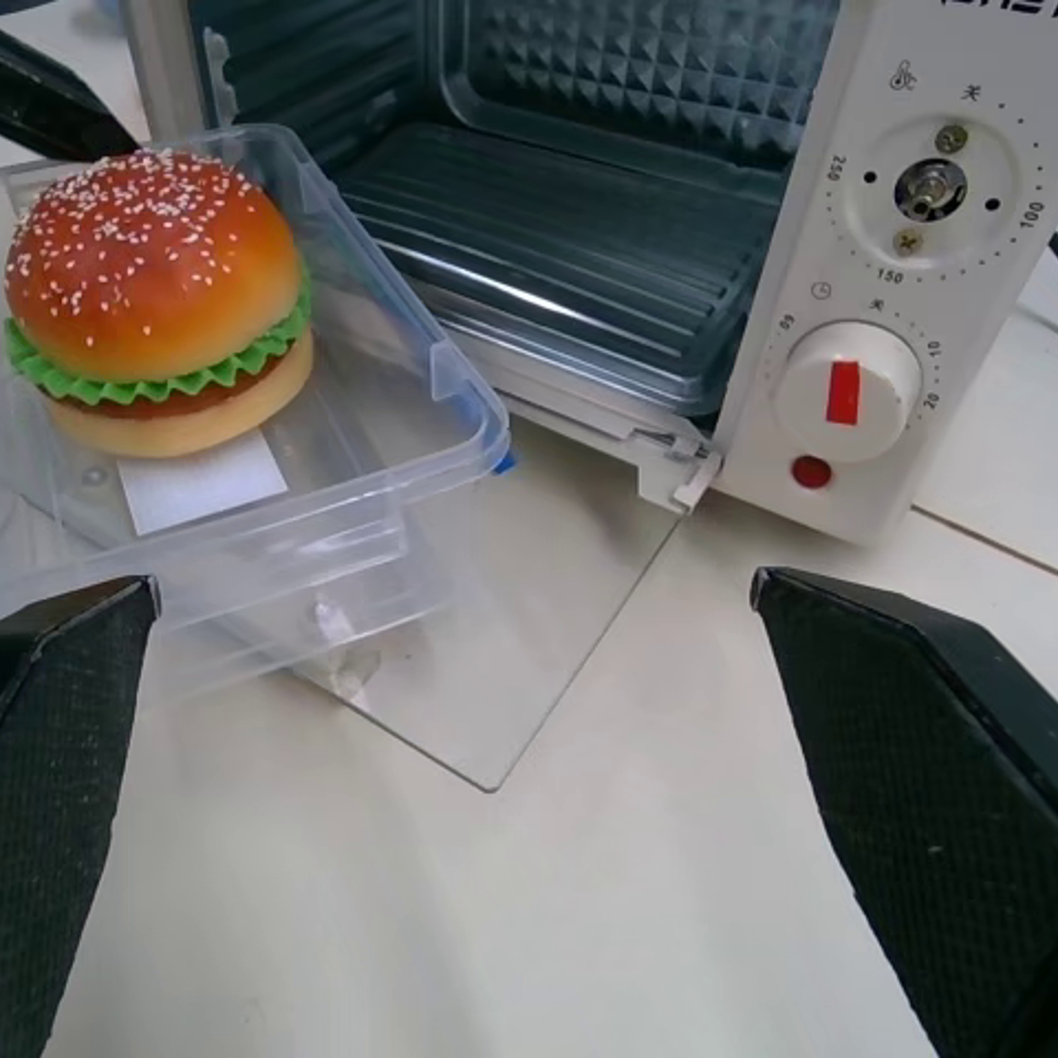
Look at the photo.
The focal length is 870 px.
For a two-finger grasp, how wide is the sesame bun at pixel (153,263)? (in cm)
Around 8.1 centimetres.
